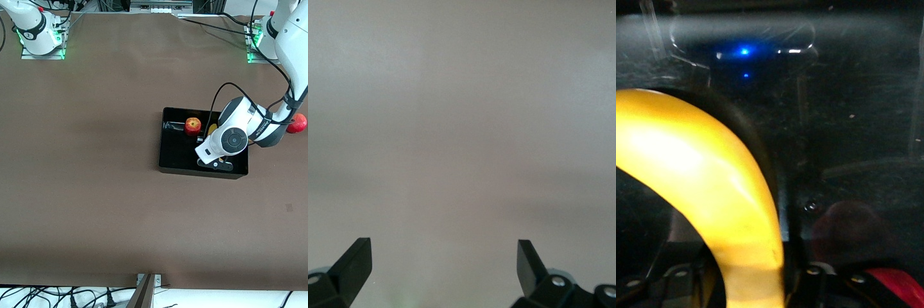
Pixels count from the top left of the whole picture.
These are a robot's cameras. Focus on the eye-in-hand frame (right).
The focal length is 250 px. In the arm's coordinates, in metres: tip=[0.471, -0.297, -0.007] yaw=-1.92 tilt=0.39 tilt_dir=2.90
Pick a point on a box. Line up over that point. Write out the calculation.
Box: at (871, 128)
Where the gripper would land: (755, 250)
Offset right in the picture ≈ 0.064 m
Offset up in the picture ≈ 0.085 m
Picture right, in the arm's axes = (cos(yaw), sin(yaw)) = (cos(-1.92), sin(-1.92)) = (-0.342, -0.940)
Picture up, in the arm's axes = (-sin(yaw), cos(yaw)) = (0.940, -0.342)
Move = offset right × picture right + offset up × picture up = 0.064 × (-0.342, -0.940) + 0.085 × (0.940, -0.342) = (0.058, -0.089) m
New position = tip + move = (0.471, -0.297) + (0.058, -0.089) = (0.529, -0.386) m
Length of the move = √(0.058² + (-0.089)²) = 0.106 m
Lined up before the move (within 0.02 m)? 0.106 ≥ 0.02, so no
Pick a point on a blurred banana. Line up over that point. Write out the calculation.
Blurred banana: at (691, 174)
Where the gripper would land: (755, 250)
Offset right in the picture ≈ -0.021 m
Offset up in the picture ≈ 0.079 m
Picture right, in the arm's axes = (cos(yaw), sin(yaw)) = (cos(-1.92), sin(-1.92)) = (-0.342, -0.940)
Picture up, in the arm's axes = (-sin(yaw), cos(yaw)) = (0.940, -0.342)
Move = offset right × picture right + offset up × picture up = -0.021 × (-0.342, -0.940) + 0.079 × (0.940, -0.342) = (0.081, -0.007) m
New position = tip + move = (0.471, -0.297) + (0.081, -0.007) = (0.552, -0.304) m
Length of the move = √(0.081² + (-0.007)²) = 0.081 m
Lined up before the move (within 0.02 m)? 0.081 ≥ 0.02, so no
